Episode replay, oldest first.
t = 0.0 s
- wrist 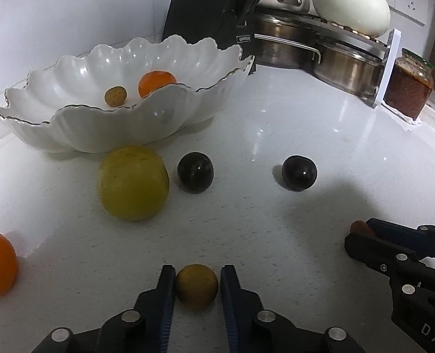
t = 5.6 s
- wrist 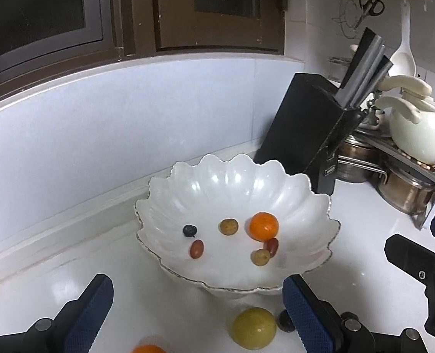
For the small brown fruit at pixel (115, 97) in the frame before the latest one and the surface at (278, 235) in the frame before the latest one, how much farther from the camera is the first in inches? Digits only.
3.9
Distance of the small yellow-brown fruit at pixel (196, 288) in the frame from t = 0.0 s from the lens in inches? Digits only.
4.0
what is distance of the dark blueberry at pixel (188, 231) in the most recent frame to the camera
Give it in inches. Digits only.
13.4
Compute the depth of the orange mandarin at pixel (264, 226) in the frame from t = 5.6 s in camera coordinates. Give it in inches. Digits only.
12.9
